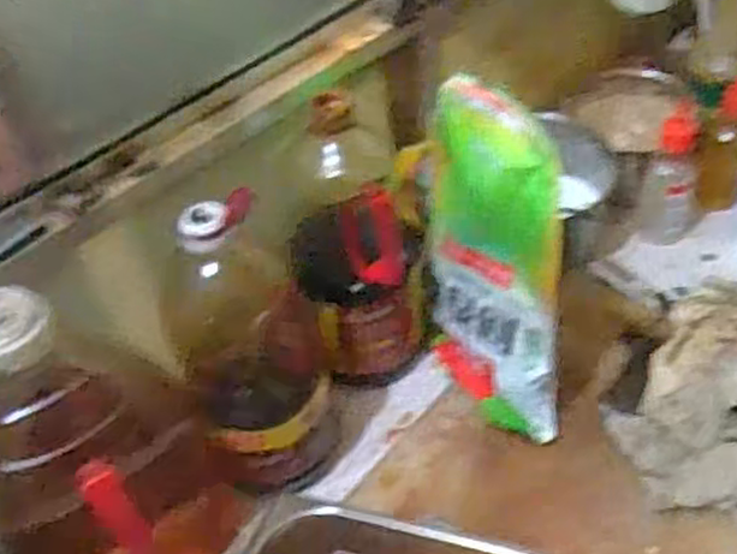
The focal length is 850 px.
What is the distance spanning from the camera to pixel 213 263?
0.609 m

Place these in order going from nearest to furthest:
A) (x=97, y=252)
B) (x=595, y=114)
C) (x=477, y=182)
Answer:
(x=97, y=252)
(x=477, y=182)
(x=595, y=114)

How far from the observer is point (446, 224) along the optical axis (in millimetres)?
757

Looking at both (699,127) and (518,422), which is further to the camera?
(699,127)

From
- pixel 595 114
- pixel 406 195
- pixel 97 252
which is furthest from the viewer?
pixel 595 114

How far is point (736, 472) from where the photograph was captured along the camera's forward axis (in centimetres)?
65.8

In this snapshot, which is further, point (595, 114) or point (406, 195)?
point (595, 114)

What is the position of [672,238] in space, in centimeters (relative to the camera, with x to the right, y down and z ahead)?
(32.3, -4.1, 88.7)

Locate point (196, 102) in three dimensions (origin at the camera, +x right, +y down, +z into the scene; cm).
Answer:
(-12.7, -12.9, 63.8)

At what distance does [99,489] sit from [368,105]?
41.3cm

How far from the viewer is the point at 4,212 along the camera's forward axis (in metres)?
0.570

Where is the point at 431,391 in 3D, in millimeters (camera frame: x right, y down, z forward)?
(59, 106, 790)

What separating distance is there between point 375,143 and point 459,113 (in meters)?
0.125

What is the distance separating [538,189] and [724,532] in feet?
1.005

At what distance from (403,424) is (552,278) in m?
0.217

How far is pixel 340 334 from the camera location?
0.758 m

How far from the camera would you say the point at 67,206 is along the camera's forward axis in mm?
581

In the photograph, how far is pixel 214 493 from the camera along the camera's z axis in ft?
2.204

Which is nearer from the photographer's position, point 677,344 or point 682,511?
point 682,511

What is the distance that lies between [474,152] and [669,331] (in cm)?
26.1

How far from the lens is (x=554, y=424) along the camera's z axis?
723mm

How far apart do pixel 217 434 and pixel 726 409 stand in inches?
16.03

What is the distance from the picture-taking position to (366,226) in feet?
2.240
